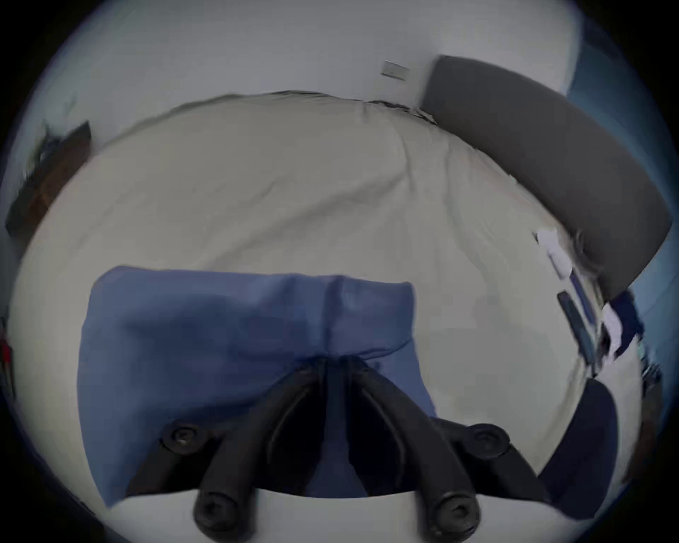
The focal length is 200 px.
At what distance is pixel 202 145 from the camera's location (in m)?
0.280

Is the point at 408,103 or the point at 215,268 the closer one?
the point at 215,268

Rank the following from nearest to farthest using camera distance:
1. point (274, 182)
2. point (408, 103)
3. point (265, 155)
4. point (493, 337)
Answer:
point (493, 337) → point (274, 182) → point (265, 155) → point (408, 103)

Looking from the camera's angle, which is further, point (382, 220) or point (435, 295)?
point (382, 220)

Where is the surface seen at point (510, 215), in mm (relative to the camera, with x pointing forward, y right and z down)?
(321, 370, -122)

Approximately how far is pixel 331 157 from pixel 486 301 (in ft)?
0.944

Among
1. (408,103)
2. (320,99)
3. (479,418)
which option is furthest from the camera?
(408,103)

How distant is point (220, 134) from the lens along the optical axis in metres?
0.318

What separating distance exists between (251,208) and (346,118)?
1.656ft

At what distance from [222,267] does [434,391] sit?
0.182 m

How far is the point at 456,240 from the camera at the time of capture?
0.212 m

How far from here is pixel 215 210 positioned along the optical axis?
0.178 metres

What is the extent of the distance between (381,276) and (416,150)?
15.92 inches

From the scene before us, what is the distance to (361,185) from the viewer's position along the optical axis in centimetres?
24.2

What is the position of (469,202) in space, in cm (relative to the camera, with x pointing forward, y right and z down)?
(29.3, 22.8, -12.2)

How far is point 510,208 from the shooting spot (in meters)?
0.349

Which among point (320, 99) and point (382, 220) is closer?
point (382, 220)

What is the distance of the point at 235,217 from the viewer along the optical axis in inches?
6.93

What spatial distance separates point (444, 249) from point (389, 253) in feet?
0.231

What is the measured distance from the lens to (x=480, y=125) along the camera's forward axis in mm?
644

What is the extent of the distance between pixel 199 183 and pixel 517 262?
1.526 ft

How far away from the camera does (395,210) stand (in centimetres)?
22.1

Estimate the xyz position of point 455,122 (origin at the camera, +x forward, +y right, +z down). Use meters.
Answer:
(0.779, 0.632, -0.822)
